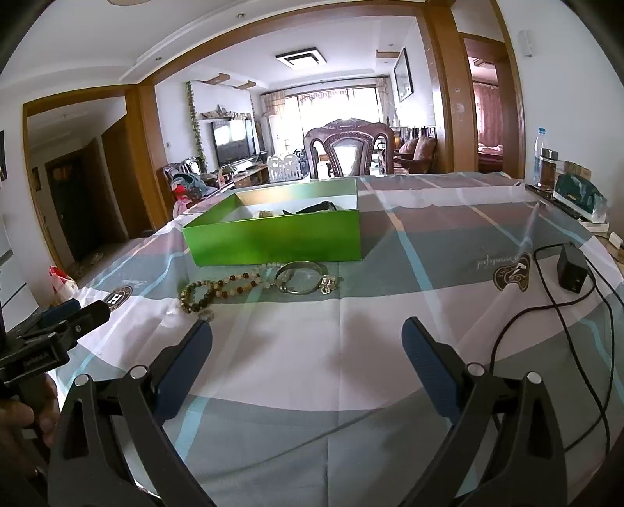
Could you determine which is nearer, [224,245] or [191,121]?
[224,245]

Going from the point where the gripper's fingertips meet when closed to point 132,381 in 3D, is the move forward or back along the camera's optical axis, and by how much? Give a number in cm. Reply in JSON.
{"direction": "back", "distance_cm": 7.5}

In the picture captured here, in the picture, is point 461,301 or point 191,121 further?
point 191,121

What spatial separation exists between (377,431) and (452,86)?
248.8 centimetres

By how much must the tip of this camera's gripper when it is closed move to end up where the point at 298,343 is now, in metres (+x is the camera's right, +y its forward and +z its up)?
(-0.011, 0.083, -0.047)

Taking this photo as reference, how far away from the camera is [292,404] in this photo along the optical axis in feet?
0.51

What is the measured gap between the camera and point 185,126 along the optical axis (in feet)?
10.47

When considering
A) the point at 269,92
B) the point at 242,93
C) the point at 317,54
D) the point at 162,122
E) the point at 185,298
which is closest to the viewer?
the point at 185,298

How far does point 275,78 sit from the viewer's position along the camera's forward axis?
172.89 inches

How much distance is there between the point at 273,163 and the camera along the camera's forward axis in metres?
4.90

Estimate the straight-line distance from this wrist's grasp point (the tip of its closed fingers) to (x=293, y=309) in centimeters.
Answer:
13.1

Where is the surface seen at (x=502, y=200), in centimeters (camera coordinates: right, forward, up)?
(49.0, 45.2, 13.5)

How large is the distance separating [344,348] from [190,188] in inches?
128.01

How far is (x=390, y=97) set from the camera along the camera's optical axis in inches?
182.65

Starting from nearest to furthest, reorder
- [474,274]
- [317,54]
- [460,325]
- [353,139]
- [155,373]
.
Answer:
1. [155,373]
2. [460,325]
3. [474,274]
4. [353,139]
5. [317,54]

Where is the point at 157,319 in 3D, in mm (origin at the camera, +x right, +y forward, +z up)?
(-200, 265, -87)

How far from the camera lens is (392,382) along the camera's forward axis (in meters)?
0.16

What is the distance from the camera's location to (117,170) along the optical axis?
2.83m

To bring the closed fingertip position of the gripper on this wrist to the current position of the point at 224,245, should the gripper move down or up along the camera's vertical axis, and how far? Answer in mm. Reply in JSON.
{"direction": "up", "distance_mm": 50}

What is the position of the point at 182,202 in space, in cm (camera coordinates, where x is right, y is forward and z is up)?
(-171.6, 289.3, 69.2)

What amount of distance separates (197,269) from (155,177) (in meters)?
3.20

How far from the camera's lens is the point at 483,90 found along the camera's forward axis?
3.10 meters

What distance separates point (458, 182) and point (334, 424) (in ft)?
2.43

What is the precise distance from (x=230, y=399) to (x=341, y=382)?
0.302ft

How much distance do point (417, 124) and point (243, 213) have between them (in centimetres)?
369.8

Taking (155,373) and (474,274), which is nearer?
(155,373)

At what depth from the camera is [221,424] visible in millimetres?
141
